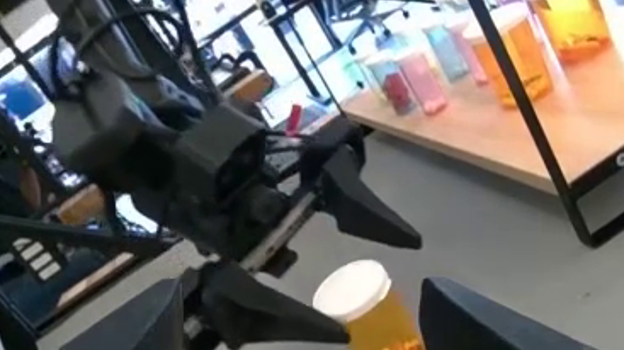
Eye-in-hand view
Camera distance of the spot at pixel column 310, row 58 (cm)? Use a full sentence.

The estimated depth of the spot at pixel column 310, row 58 from the camera is 315.5cm.

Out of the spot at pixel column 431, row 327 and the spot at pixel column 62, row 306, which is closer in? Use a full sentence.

Between the spot at pixel column 431, row 327 and the spot at pixel column 62, row 306, the one that comes first in depth is the spot at pixel column 431, row 327.

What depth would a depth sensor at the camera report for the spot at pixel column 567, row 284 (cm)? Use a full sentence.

Relative to the camera, the spot at pixel column 567, row 284 sits at a depth of 32.7cm.

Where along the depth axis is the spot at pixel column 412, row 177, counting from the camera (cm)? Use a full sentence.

The spot at pixel column 412, row 177 is at a depth of 56.3cm.

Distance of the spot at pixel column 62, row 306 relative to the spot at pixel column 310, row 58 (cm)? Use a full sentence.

As the crow flies, the spot at pixel column 310, row 58 to the spot at pixel column 62, row 306 is 254.8cm.

